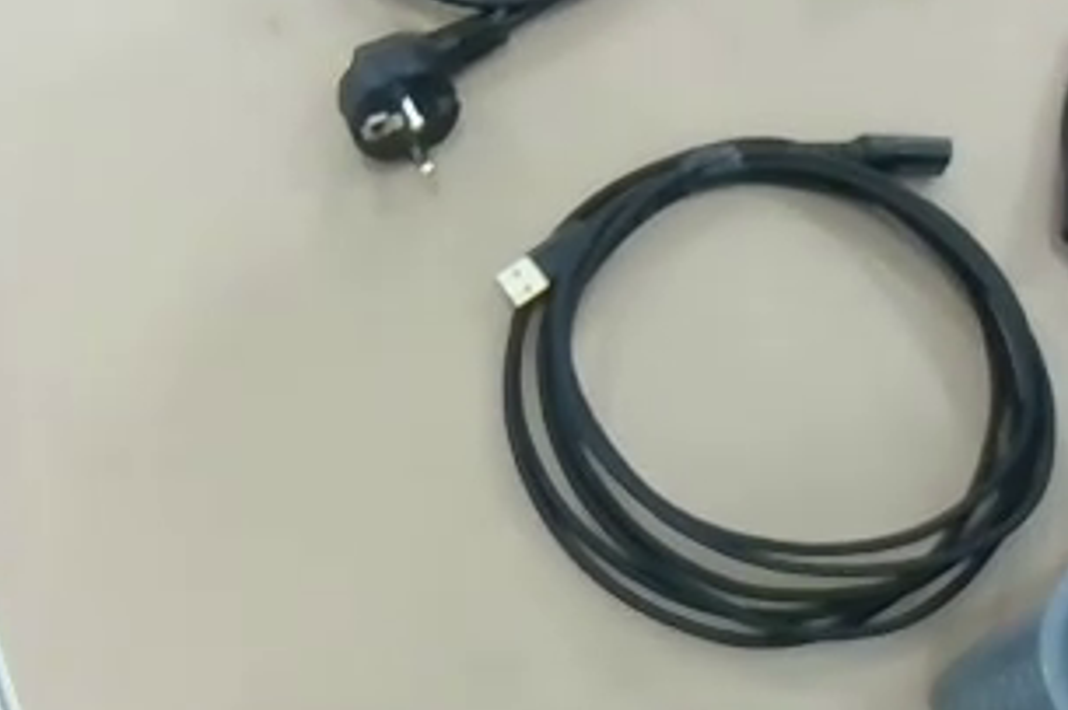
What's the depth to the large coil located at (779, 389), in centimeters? Depth: 40.5 cm.
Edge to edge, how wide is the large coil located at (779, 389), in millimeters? 167 mm, roughly.
